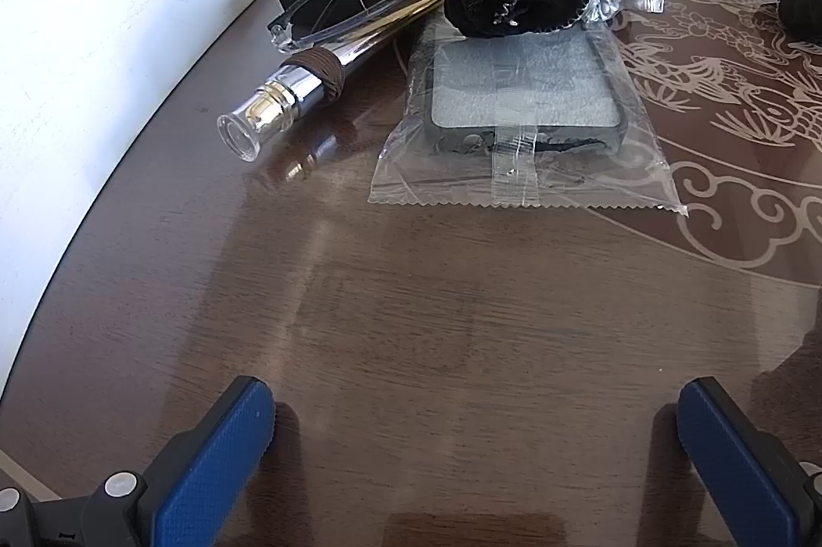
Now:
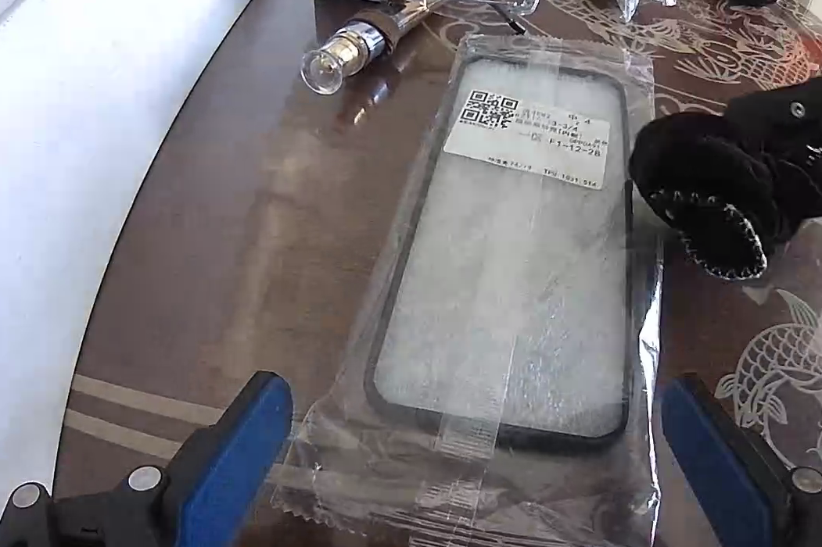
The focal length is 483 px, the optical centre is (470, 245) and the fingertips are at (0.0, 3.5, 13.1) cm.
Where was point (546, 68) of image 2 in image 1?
[517, 109]
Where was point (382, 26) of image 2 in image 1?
[319, 68]
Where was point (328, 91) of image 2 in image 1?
[248, 157]
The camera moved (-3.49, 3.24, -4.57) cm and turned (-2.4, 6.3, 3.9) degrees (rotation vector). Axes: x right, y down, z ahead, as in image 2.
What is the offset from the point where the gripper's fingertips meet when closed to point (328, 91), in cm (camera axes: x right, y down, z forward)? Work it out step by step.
In image 1: (248, 157)
Lens distortion: noticeable, but triangulation still works here
Corrected for the turn = (248, 157) rotated by (2.4, -6.3, -3.9) degrees = (171, 148)
Shift in x = 171 − 328 = -157 px
Pixels from centre = 171 − 470 = -299 px
Depth = (focal length × move right − pixels from centre × move ahead) ÷ shift = (483 × (-3.49) − (-299) × (-4.57)) ÷ (-157) = (-1685.67 − 1366.43) ÷ (-157) = -3052.1 ÷ (-157) = 19.4 cm
Right of the camera ≈ -6.2 cm
Down from the camera ≈ -6.7 cm
Offset = (right, down, depth) − fingertips = (-6.2, -6.7, 19.4) − (0.0, 3.5, 13.1) = (-6.2, -10.2, 6.3) cm
Between the fingers? no
